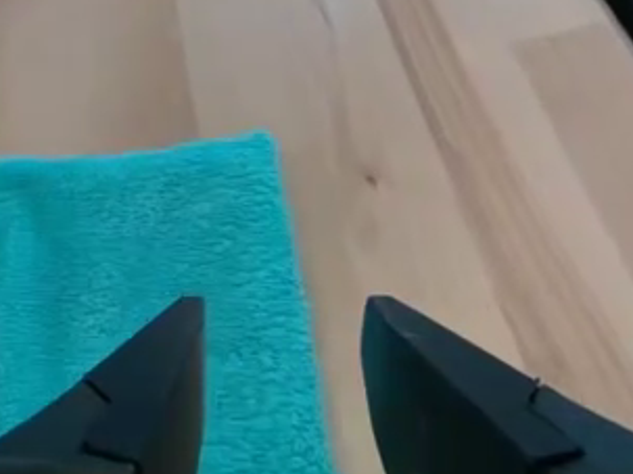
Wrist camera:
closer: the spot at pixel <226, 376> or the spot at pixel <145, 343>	the spot at pixel <145, 343>
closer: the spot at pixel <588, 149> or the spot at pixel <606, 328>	the spot at pixel <606, 328>
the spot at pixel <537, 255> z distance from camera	25.9 cm
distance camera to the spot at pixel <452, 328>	24.5 cm
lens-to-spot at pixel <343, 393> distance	23.4 cm
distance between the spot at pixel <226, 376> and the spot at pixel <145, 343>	14.8 cm
